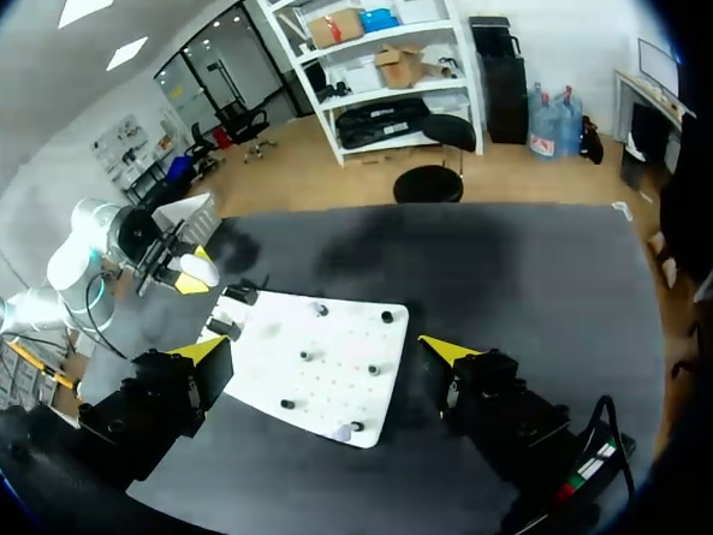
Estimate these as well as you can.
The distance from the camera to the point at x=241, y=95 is 10.6 ft.
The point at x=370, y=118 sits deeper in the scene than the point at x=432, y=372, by 5.5 ft.
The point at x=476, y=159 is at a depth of 5.3 ft.
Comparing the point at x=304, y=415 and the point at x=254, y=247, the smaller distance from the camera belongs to the point at x=304, y=415.
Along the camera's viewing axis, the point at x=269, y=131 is 11.8 ft out.
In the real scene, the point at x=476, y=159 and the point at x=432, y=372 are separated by 6.3 ft, point to point.
